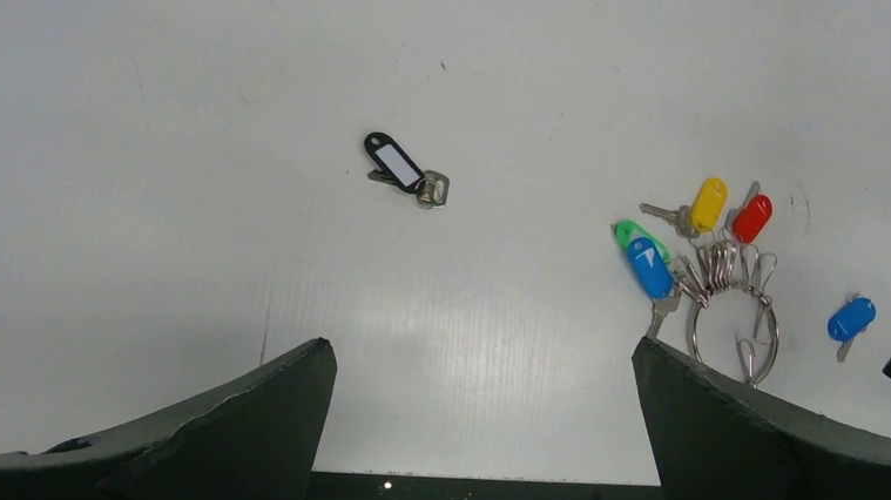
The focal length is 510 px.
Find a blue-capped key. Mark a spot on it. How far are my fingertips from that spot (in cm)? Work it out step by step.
Where the fingertips would meet: at (487, 350), depth: about 14.9 cm
Blue-capped key: at (653, 275), depth: about 36.5 cm
Ahead = object depth - fingertip depth = 36.5 - 14.9 = 21.6 cm
Right of the fingertips: about 11.6 cm
Down from the fingertips: about -2.7 cm
Distance = sqrt(ahead^2 + right^2 + down^2) = sqrt(21.6^2 + 11.6^2 + (-2.7)^2) = 24.7 cm
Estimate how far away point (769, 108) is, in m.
0.424
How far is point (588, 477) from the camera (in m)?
0.348
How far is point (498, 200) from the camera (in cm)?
35.1
